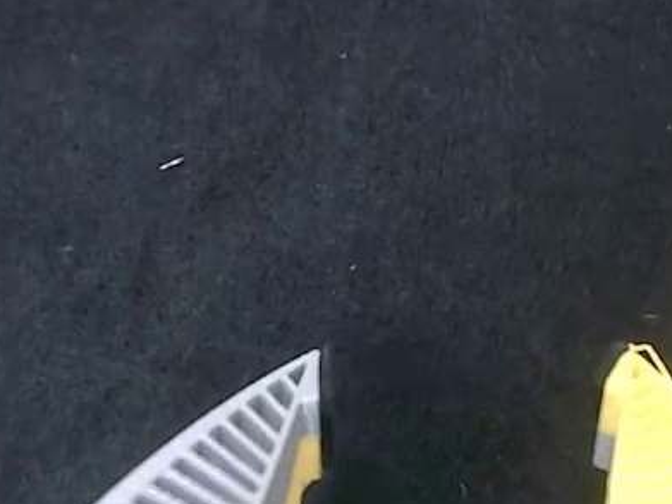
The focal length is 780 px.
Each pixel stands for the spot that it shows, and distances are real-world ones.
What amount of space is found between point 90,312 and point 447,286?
67 millimetres

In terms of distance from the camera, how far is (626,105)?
0.16 metres

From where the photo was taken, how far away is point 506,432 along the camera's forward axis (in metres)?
0.15

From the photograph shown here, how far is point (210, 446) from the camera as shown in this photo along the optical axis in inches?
4.26

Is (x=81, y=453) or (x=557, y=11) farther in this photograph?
(x=557, y=11)

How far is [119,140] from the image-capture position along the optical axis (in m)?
0.15

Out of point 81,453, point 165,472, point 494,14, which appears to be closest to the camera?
point 165,472

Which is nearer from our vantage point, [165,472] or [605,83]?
[165,472]

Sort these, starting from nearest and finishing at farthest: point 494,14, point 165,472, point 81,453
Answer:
point 165,472, point 81,453, point 494,14

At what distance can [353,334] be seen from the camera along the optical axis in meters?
0.15

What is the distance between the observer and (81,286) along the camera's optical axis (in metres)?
0.14

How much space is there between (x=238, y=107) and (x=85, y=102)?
28mm

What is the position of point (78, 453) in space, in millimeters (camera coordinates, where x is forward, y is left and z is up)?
(140, 45, -35)

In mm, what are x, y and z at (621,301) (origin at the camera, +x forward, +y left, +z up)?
(157, -58, -10)

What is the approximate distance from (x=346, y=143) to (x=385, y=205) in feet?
0.05

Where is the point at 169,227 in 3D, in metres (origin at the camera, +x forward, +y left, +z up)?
(0.149, 0.031, 0.005)

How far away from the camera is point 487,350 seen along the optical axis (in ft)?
0.50

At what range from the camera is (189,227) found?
0.15 metres

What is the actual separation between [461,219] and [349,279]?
0.085 ft

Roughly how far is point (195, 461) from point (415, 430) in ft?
0.18

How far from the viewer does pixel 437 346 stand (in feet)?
0.49

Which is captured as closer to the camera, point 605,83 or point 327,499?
point 327,499

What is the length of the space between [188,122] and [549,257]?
76 millimetres
